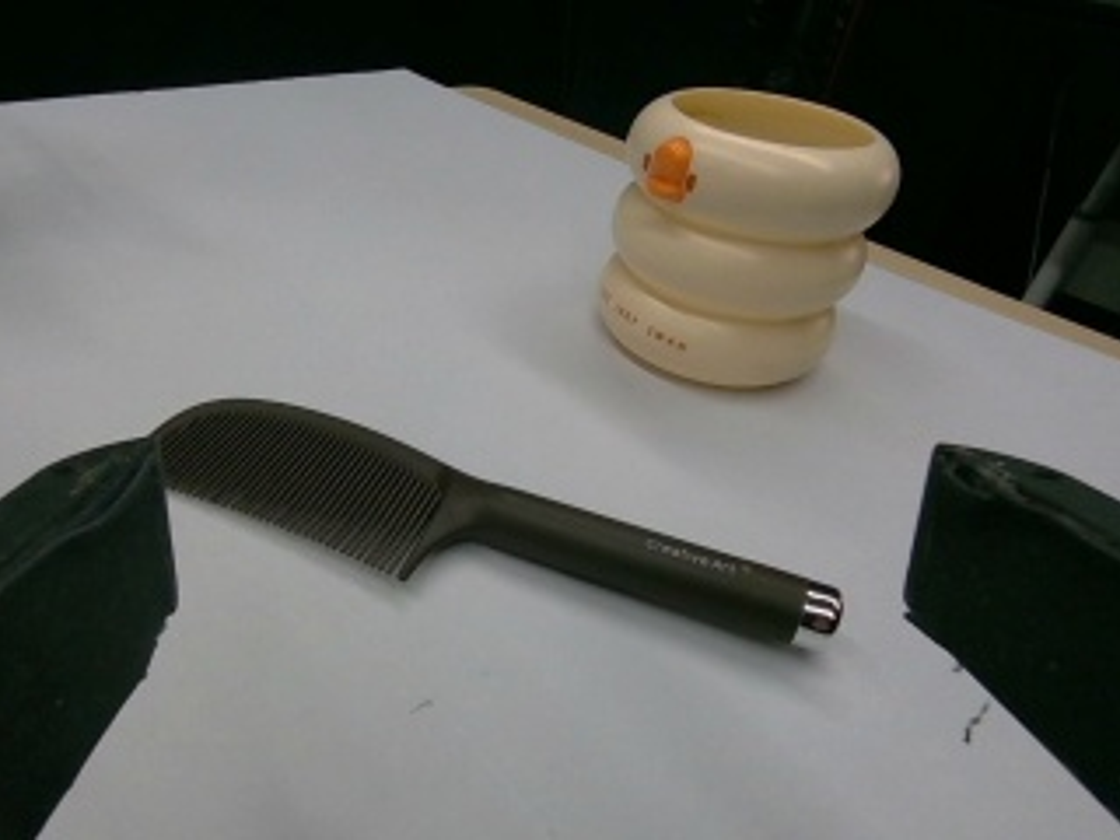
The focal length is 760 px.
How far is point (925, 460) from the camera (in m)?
0.290
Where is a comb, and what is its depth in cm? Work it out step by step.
Pixel: (278, 463)
Edge pixels: (161, 427), (786, 642)
Size in pixels = sqrt((786 - 161)^2 + (642 - 427)^2) = 661 px
Real size: about 20.6 cm
Distance = focal length * real size / size in pixels = 760 * 20.6 / 661 = 23.7 cm
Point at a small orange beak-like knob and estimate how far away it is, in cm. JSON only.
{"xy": [670, 162], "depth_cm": 27.2}
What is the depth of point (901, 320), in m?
0.383
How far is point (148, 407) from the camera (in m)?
0.274
